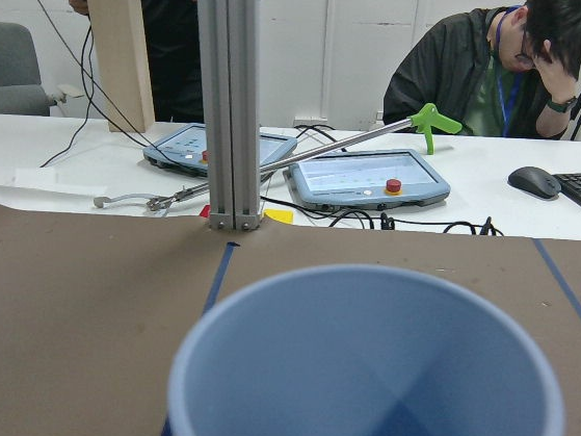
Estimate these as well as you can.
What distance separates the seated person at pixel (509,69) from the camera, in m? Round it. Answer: 1.39 m.
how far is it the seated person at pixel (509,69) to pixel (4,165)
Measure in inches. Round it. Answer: 53 in.
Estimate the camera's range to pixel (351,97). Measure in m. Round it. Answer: 2.43 m.
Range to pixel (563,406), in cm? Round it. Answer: 40 cm.
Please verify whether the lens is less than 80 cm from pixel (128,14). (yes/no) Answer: No.
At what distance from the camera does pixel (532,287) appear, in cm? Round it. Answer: 54 cm.
